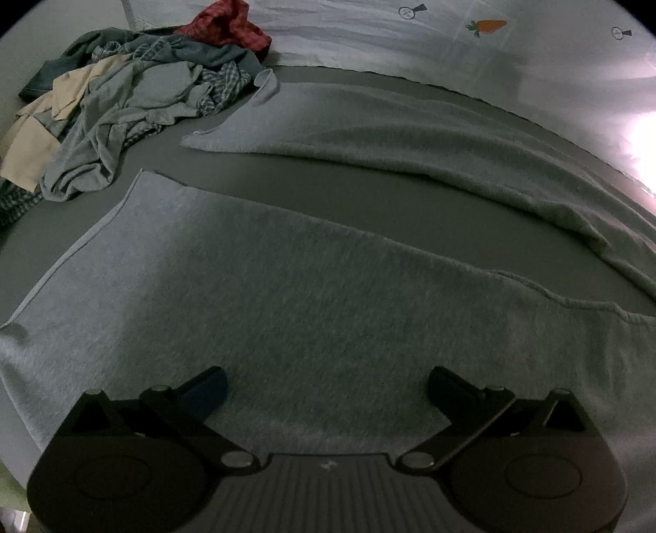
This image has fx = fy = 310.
(1) Report the point-to-point distance between the grey table seen at <369, 213> and the grey trousers seen at <312, 295>. Give it in cm. Write numbers in words.
Solution: nine centimetres
(2) Which has the lower depth value, the grey table seen at <369, 213> or the grey trousers seen at <312, 295>?
Solution: the grey trousers
(3) Tell me which of the surface at <280, 208> and the surface at <425, 390> sits nearer to the lens.
Solution: the surface at <425, 390>
(4) camera to the surface at <371, 44> distance pls
Give it in cm. Write numbers in words.
Solution: forty-two centimetres
(5) Is the gap between the camera and the surface at <158, 225> smaller than 30 centimetres? Write 1 for yes and 0 for no.
Solution: 1
(6) The surface at <394, 52> or the surface at <81, 347>, which one's closer?
Solution: the surface at <81, 347>
